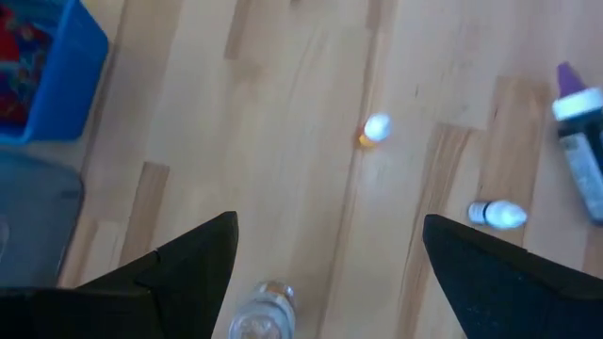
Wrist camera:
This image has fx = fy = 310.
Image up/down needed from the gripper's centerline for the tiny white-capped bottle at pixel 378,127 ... up
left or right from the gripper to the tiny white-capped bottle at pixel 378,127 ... right
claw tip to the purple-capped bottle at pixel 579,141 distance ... 21.7 cm
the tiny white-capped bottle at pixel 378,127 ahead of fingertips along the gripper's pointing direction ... 10.8 cm
